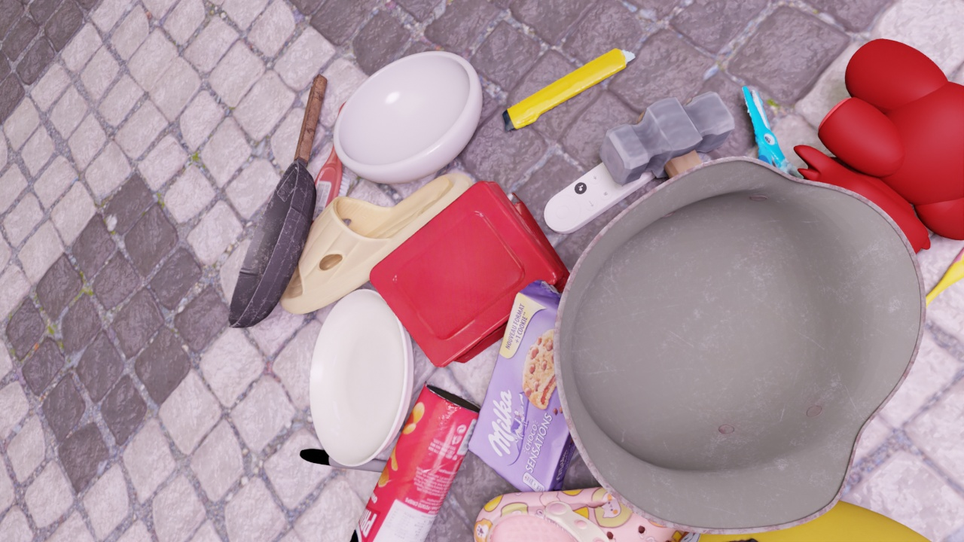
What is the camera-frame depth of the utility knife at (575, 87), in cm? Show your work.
Edge pixels: (504, 125), (630, 52)
Actual size parallel to the image plane ≈ 15.7 cm
Size in pixels = √((630 - 504)² + (125 - 52)²) = 146 px
Focal length ≈ 690 px
Depth = focal length × actual size / size in pixels = 690 × 15.7 / 146 = 74.2 cm
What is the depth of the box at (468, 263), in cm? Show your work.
Edge pixels: (402, 325), (535, 220)
Actual size parallel to the image plane ≈ 16.7 cm
Size in pixels = √((535 - 402)² + (325 - 220)²) = 169 px
Depth = focal length × actual size / size in pixels = 690 × 16.7 / 169 = 68.2 cm
